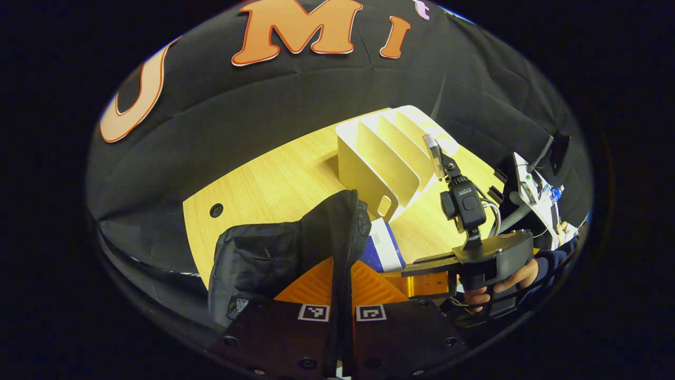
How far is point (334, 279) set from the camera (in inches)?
3.86

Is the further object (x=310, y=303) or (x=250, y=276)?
(x=250, y=276)

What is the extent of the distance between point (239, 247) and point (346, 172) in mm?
340

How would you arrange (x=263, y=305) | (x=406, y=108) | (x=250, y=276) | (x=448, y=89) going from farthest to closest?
(x=448, y=89) > (x=406, y=108) > (x=250, y=276) > (x=263, y=305)

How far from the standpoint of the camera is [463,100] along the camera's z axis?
2.092 feet

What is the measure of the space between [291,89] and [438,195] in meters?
0.608

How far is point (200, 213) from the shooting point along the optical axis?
1.421ft

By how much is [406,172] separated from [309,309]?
0.356 m

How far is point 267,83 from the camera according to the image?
343 mm

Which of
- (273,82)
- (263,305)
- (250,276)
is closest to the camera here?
(263,305)

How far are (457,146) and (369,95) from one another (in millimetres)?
462

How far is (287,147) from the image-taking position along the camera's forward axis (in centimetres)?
61.7

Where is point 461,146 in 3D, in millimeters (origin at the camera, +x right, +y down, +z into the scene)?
(626, -269, 654)

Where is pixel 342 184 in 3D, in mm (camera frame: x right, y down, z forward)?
(15, -32, 511)

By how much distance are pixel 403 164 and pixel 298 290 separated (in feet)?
1.124

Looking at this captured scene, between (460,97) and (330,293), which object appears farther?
(460,97)

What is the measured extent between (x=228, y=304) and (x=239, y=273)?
0.090 meters

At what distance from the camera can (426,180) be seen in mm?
414

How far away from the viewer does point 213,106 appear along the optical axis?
0.295 meters

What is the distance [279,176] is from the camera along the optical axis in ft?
1.738

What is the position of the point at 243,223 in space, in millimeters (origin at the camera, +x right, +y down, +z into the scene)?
(-266, 96, 421)

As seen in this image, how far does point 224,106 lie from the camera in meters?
0.320
